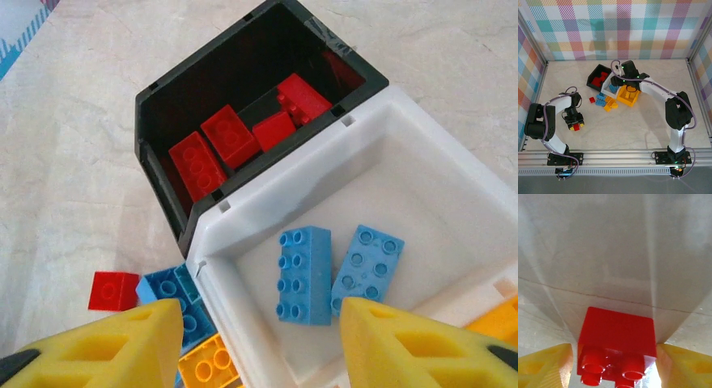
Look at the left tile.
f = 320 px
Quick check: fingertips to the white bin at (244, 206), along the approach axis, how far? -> The approach depth from the fingertips to the white bin at (244, 206) is about 0.101 metres.
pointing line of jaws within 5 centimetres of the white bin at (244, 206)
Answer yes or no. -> Yes.
